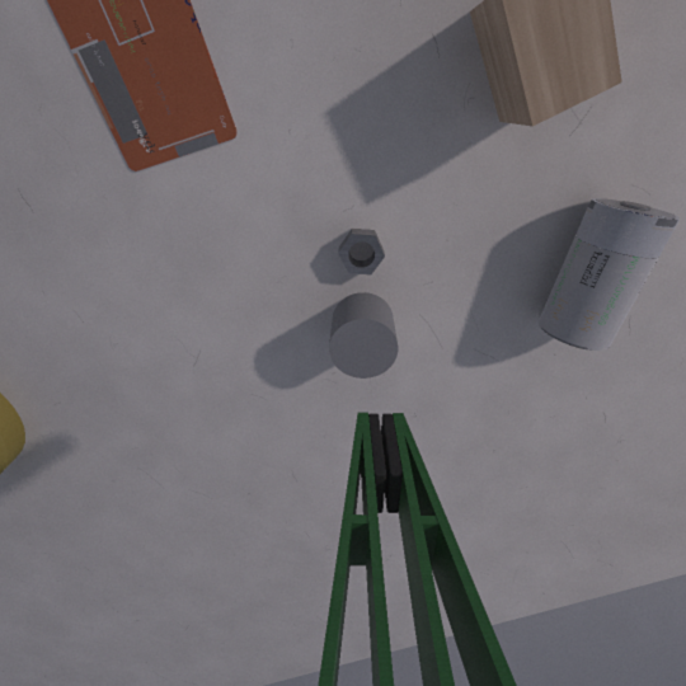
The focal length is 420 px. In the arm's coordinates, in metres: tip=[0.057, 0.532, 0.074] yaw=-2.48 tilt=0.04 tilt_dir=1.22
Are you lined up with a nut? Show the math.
Nut: at (361, 264)
Where the gripper would land: (367, 269)
Offset right in the picture ≈ -0.002 m
Offset up in the picture ≈ 0.000 m
Picture right, in the arm's axes = (cos(yaw), sin(yaw)) = (cos(-2.48), sin(-2.48)) = (-0.789, -0.614)
Picture up, in the arm's axes = (-sin(yaw), cos(yaw)) = (0.614, -0.789)
Move = offset right × picture right + offset up × picture up = -0.002 × (-0.789, -0.614) + 0.000 × (0.614, -0.789) = (0.002, 0.001) m
Goal = tip + move = (0.057, 0.532) + (0.002, 0.001) = (0.059, 0.533) m
Length of the move = √(0.002² + 0.001²) = 0.002 m
Lined up (within 0.02 m)? 0.002 < 0.02, so yes
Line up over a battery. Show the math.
Battery: at (605, 272)
Where the gripper would land: (367, 269)
Offset right in the picture ≈ 0.099 m
Offset up in the picture ≈ 0.008 m
Picture right, in the arm's axes = (cos(yaw), sin(yaw)) = (cos(-2.48), sin(-2.48)) = (-0.789, -0.614)
Picture up, in the arm's axes = (-sin(yaw), cos(yaw)) = (0.614, -0.789)
Move = offset right × picture right + offset up × picture up = 0.099 × (-0.789, -0.614) + 0.008 × (0.614, -0.789) = (-0.073, -0.067) m
Goal = tip + move = (0.057, 0.532) + (-0.073, -0.067) = (-0.016, 0.465) m
Length of the move = √((-0.073)² + (-0.067)²) = 0.099 m
Lined up before moving (within 0.02 m)? 0.099 ≥ 0.02, so no
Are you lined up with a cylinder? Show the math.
Cylinder: at (362, 336)
Where the gripper would land: (367, 269)
Offset right in the picture ≈ -0.002 m
Offset up in the picture ≈ -0.025 m
Picture right, in the arm's axes = (cos(yaw), sin(yaw)) = (cos(-2.48), sin(-2.48)) = (-0.789, -0.614)
Picture up, in the arm's axes = (-sin(yaw), cos(yaw)) = (0.614, -0.789)
Move = offset right × picture right + offset up × picture up = -0.002 × (-0.789, -0.614) + (-0.025) × (0.614, -0.789) = (-0.014, 0.021) m
Goal = tip + move = (0.057, 0.532) + (-0.014, 0.021) = (0.043, 0.553) m
Length of the move = √((-0.014)² + 0.021²) = 0.025 m
Lined up (within 0.02 m)? 0.025 ≥ 0.02, so no
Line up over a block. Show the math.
Block: at (545, 55)
Where the gripper would land: (367, 269)
Offset right in the picture ≈ 0.052 m
Offset up in the picture ≈ 0.082 m
Picture right, in the arm's axes = (cos(yaw), sin(yaw)) = (cos(-2.48), sin(-2.48)) = (-0.789, -0.614)
Picture up, in the arm's axes = (-sin(yaw), cos(yaw)) = (0.614, -0.789)
Move = offset right × picture right + offset up × picture up = 0.052 × (-0.789, -0.614) + 0.082 × (0.614, -0.789) = (0.009, -0.097) m
Goal = tip + move = (0.057, 0.532) + (0.009, -0.097) = (0.066, 0.435) m
Length of the move = √(0.009² + (-0.097)²) = 0.097 m
Lined up before moving (within 0.02 m)? 0.097 ≥ 0.02, so no
